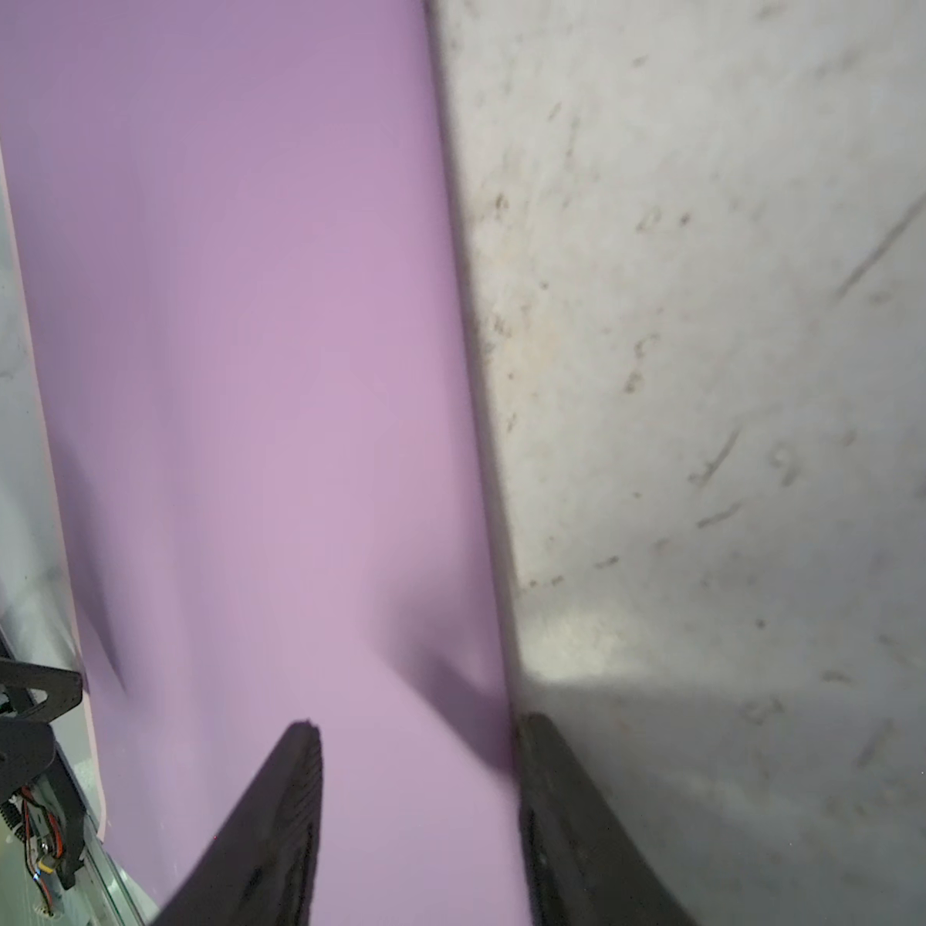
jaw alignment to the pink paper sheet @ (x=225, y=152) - left by 4.2 centimetres, up by 9.1 centimetres
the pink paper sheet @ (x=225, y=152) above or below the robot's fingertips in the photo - above
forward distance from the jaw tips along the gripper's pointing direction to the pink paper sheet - 7.7 centimetres
